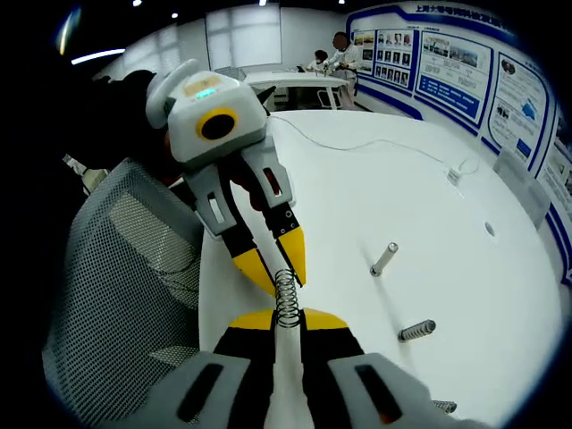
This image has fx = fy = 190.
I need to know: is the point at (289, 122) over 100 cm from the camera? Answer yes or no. No.
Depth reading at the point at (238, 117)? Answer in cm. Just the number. 10.7
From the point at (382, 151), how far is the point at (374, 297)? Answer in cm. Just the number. 39.2
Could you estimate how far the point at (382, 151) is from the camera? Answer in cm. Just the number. 43.4
